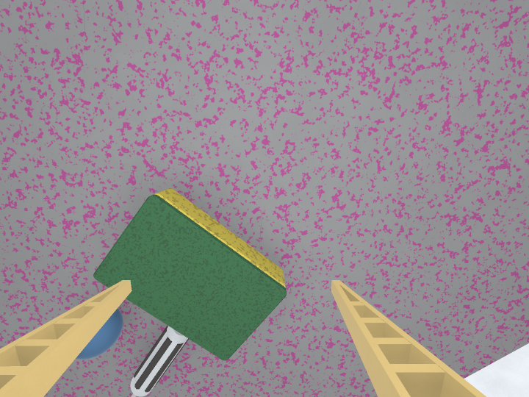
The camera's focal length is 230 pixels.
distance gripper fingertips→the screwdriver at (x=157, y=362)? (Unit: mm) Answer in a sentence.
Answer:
The gap between the jaw tips and the screwdriver at (x=157, y=362) is about 146 mm.
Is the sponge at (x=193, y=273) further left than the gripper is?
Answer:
Yes.
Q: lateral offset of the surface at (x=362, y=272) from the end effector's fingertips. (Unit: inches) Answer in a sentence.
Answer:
Measured sideways from the fingers, the position of the surface at (x=362, y=272) is 3.8 in right.
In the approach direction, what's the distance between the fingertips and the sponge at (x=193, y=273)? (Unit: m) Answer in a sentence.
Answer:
The axial distance from the jaws to the sponge at (x=193, y=273) is 0.052 m.
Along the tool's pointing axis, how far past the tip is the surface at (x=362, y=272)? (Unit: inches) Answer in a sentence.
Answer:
Ignoring sideways offset, the surface at (x=362, y=272) is ahead of the fingertips along the tool axis by 3.3 in.
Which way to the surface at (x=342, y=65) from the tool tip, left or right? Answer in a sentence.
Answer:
The side of the gripper that the surface at (x=342, y=65) is on is the right.
